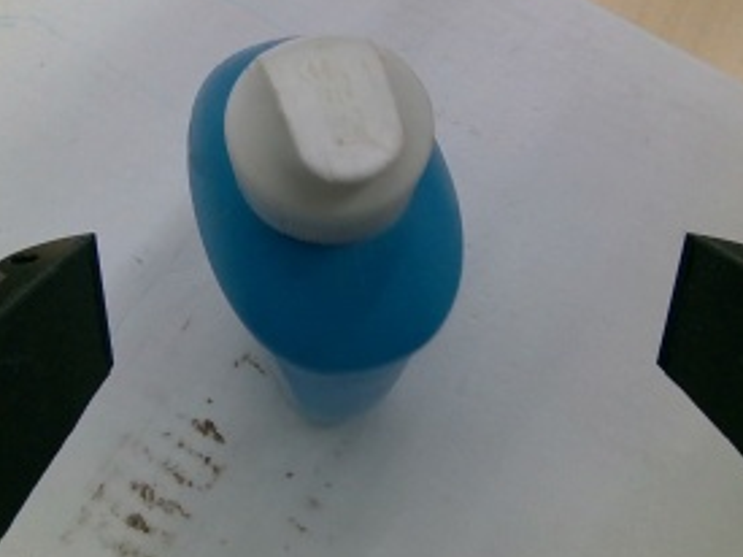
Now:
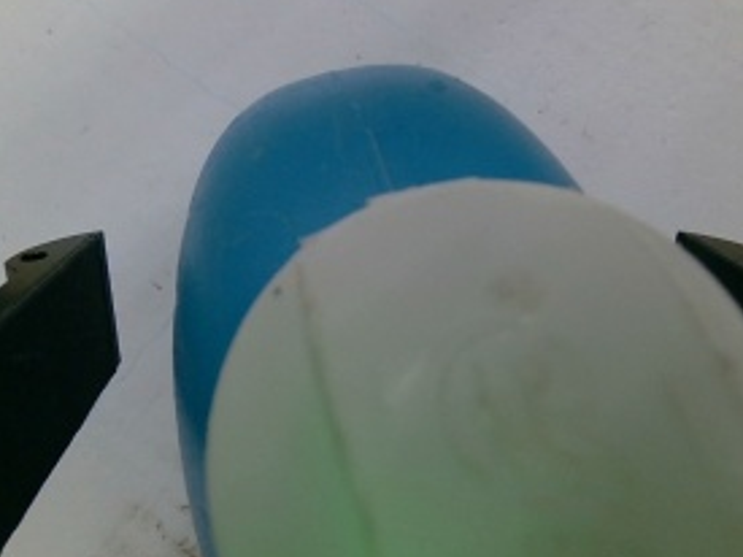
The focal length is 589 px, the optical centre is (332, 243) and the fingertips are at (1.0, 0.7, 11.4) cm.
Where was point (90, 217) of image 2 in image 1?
[85, 211]
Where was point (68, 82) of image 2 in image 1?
[60, 104]
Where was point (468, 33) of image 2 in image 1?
[381, 58]
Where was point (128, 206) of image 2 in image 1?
[116, 200]
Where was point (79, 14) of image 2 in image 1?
[66, 52]
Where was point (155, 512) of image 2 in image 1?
[145, 439]
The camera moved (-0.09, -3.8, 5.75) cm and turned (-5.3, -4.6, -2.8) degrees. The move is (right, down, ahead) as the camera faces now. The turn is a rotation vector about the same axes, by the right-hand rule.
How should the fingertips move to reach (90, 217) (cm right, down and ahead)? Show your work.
Same point in image 1: (85, 211)
Lens distortion: small
Corrected for the turn = (85, 211) rotated by (5.3, 4.6, 2.8) degrees = (140, 147)
Shift in y = 147 - 217 = -70 px
Pixels from centre = 147 - 243 = -96 px
Depth = (focal length * move down - pixels from centre * move ahead) / shift = (589 * (-3.8) - (-96) * 5.75) / (-70) = (-2238.2 - (-552)) / (-70) = -1686.2 / (-70) = 24.1 cm
Right of the camera = (x - centre x) * depth / focal length = (90 - 332) * 24.1 / 589 = -9.9 cm
Down from the camera = (y - centre y) * depth / focal length = (217 - 243) * 24.1 / 589 = -1.1 cm
Offset = (right, down, depth) - fingertips = (-9.9, -1.1, 24.1) - (1.0, 0.7, 11.4) = (-10.9, -1.8, 12.7) cm
If I closed now, would that point be between the fingertips? no
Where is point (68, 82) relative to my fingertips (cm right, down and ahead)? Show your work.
Same point in image 1: (60, 104)
Lens distortion: small
Corrected for the turn = (60, 104) rotated by (5.3, 4.6, 2.8) degrees = (117, 39)
Shift in x = 117 - 68 = 49 px
Pixels from centre = 117 - 332 = -215 px
Depth = (focal length * move right - pixels from centre * move ahead) / shift = (589 * (-0.09) - (-215) * 5.75) / 49 = (-53.01 - (-1236.25)) / 49 = 1183.24 / 49 = 24.1 cm
Right of the camera = (x - centre x) * depth / focal length = (68 - 332) * 24.1 / 589 = -10.8 cm
Down from the camera = (y - centre y) * depth / focal length = (82 - 243) * 24.1 / 589 = -6.6 cm
Offset = (right, down, depth) - fingertips = (-10.8, -6.6, 24.1) - (1.0, 0.7, 11.4) = (-11.8, -7.3, 12.7) cm
If I closed now, would that point be between the fingertips? no
